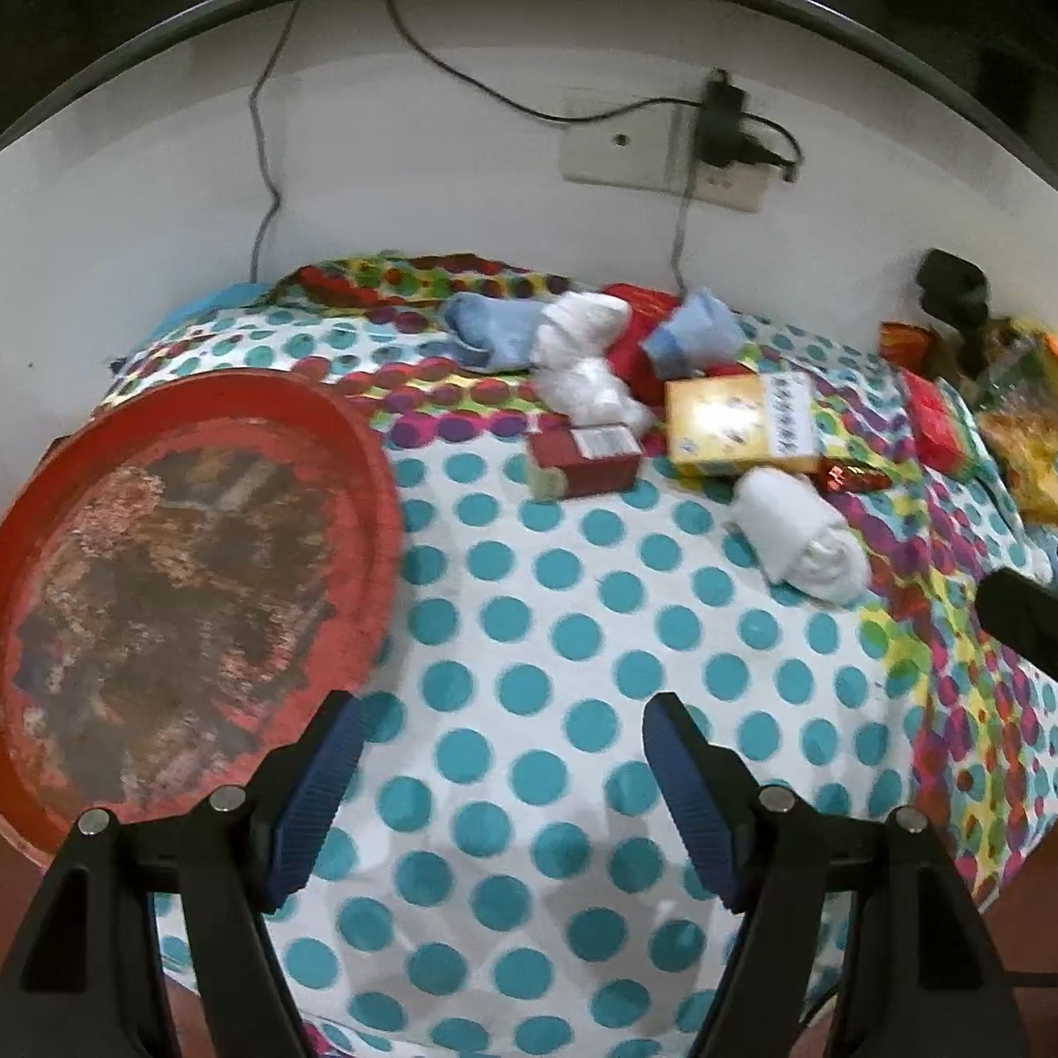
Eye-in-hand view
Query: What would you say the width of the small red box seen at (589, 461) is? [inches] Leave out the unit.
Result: 1.5
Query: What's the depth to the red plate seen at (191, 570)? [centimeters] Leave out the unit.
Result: 25.0
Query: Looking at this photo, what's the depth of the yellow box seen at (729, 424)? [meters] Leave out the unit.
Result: 0.250
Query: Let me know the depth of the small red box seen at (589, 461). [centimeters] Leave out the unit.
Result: 25.8
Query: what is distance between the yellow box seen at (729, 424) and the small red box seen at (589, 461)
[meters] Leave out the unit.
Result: 0.084
